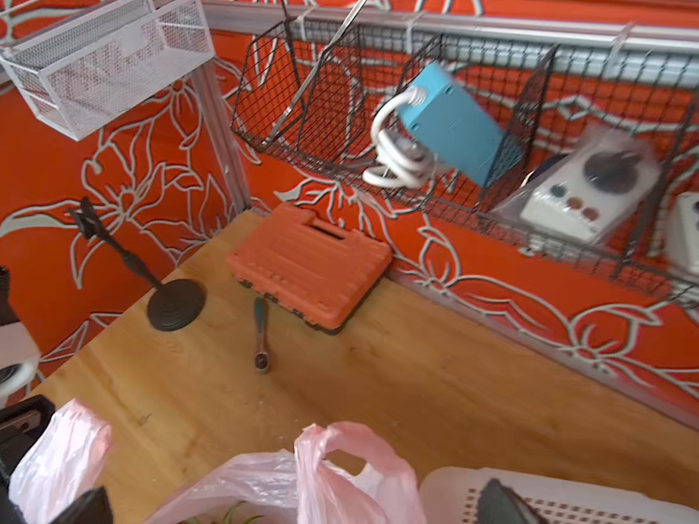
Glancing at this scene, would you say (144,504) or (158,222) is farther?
(158,222)

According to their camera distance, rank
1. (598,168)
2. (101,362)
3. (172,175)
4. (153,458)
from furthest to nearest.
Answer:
(172,175) > (101,362) > (153,458) > (598,168)

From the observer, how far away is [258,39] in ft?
1.940

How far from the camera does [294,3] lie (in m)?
0.558

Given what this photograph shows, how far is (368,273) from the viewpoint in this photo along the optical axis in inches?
27.02

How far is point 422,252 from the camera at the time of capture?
27.79 inches

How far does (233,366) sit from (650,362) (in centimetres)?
59.4

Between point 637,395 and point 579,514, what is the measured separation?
9.14 inches

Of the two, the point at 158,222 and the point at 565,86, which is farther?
the point at 158,222

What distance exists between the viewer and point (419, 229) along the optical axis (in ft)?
2.226

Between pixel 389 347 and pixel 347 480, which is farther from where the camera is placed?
pixel 389 347

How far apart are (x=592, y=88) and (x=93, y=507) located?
0.489 m

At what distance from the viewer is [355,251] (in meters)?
0.722

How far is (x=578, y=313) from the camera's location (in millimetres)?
590

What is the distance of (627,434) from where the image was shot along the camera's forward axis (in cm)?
54.2

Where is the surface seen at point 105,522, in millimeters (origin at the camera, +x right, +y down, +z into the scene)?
(-58, 58, 84)

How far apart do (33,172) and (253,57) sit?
0.401 metres

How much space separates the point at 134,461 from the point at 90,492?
22.70 inches

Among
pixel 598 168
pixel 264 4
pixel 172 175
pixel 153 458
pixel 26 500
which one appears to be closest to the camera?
pixel 26 500

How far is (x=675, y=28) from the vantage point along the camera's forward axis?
1.206 feet

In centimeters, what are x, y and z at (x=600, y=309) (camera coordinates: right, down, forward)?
(32.5, 6.1, 56.6)

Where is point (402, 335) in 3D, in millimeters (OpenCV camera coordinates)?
(82, 114, 661)

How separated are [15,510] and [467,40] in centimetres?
51.0
